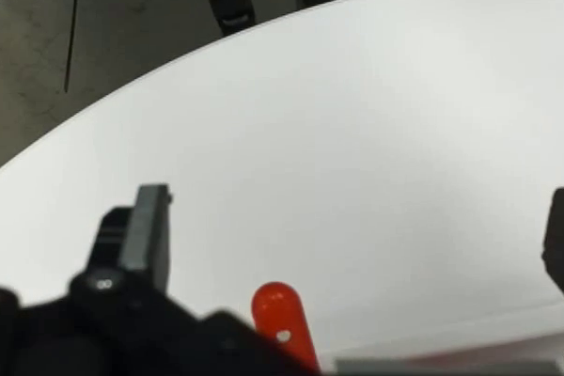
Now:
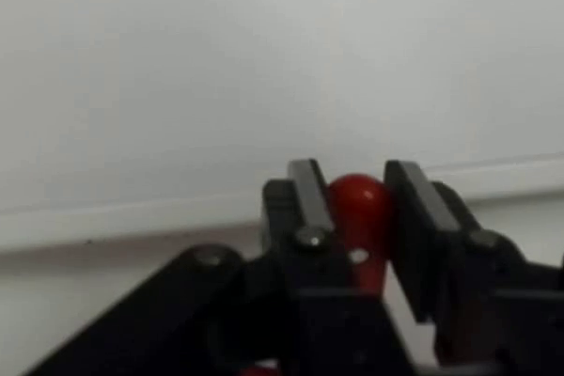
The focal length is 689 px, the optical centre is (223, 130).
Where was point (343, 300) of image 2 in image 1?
on the gripper
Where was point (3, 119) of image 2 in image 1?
[224, 286]
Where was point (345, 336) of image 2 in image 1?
on the gripper
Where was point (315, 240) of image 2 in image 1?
on the gripper
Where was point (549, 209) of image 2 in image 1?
out of view
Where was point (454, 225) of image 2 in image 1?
on the gripper
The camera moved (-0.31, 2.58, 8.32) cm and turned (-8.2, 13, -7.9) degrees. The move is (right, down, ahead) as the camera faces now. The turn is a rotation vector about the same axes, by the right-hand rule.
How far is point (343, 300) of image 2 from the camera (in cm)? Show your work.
Match in image 1: it moves with the camera, so can't triangulate
Depth ≈ 10.2 cm
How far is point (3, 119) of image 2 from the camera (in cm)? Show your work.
Match in image 1: (224, 286)
Lens distortion: small
With the camera's turn undone = (224, 286) rotated by (8.2, -13, 7.9) degrees = (52, 176)
Shift in y = 176 - 119 = 57 px
Pixels from centre = 176 - 130 = 46 px
Depth = (focal length * move down - pixels from centre * move ahead) / shift = (689 * 2.58 - 46 * 8.32) / 57 = (1777.62 - 382.72) / 57 = 1394.9 / 57 = 24.5 cm
